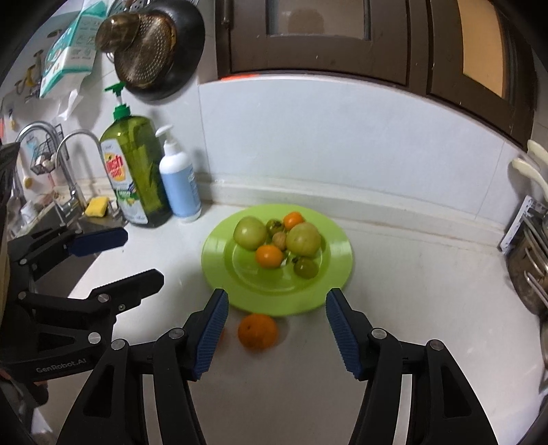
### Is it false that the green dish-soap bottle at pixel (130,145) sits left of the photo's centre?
no

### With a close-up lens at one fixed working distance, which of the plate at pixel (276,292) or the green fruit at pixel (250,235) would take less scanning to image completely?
the green fruit

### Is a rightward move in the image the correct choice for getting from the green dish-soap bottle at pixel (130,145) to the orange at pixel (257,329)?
yes

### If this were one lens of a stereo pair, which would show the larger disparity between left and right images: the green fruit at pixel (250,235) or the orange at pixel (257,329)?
the orange

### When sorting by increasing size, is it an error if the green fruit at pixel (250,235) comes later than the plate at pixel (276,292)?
yes

